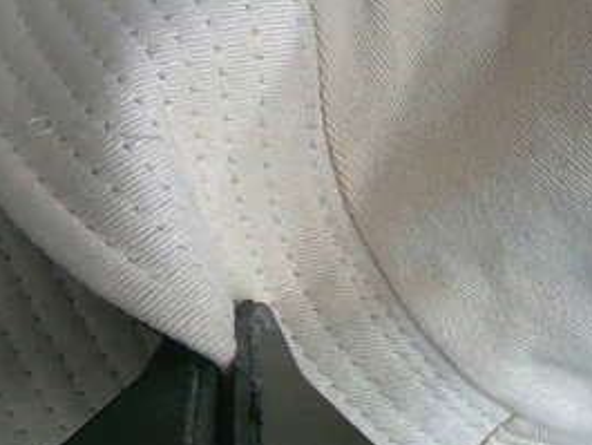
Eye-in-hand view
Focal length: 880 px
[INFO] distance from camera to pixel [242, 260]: 0.13 m
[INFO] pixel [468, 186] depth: 0.14 m
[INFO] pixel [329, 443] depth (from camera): 0.09 m
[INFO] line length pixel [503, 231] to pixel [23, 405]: 0.08 m
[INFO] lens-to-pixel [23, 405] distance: 0.14 m
